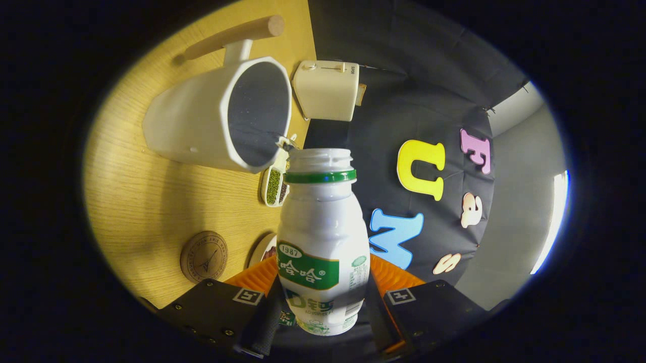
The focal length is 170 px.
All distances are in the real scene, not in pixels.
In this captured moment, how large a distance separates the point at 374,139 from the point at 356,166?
17.6 centimetres

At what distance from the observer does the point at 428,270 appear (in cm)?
71.5

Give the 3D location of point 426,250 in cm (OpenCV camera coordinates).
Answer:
(53.4, 38.7, 71.5)

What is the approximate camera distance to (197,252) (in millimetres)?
141

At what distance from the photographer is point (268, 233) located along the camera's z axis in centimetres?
41.7

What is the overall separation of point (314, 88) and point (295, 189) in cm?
44.4

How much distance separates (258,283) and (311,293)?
0.04m

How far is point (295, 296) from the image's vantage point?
85 millimetres

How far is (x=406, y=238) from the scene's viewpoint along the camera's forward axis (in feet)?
2.33

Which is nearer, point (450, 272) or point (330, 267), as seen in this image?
point (330, 267)

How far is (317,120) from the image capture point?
0.71 meters

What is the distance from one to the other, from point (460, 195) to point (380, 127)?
0.65 meters

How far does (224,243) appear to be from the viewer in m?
0.21

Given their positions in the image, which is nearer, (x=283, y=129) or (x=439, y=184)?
(x=283, y=129)

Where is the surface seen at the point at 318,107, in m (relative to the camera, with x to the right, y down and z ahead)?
(-0.026, -0.302, 0.477)

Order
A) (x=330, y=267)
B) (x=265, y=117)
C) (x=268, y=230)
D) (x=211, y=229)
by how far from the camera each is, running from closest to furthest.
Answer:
1. (x=330, y=267)
2. (x=265, y=117)
3. (x=211, y=229)
4. (x=268, y=230)

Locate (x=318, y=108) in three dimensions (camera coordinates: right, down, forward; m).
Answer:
(-0.028, -0.300, 0.485)

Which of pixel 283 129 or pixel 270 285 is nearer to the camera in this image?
pixel 270 285

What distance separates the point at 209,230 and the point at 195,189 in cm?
7.0

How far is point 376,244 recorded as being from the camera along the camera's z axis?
0.70 meters

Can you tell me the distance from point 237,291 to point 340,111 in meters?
0.57

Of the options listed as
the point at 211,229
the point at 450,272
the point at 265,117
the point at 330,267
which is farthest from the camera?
the point at 450,272

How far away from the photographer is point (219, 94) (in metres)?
0.04
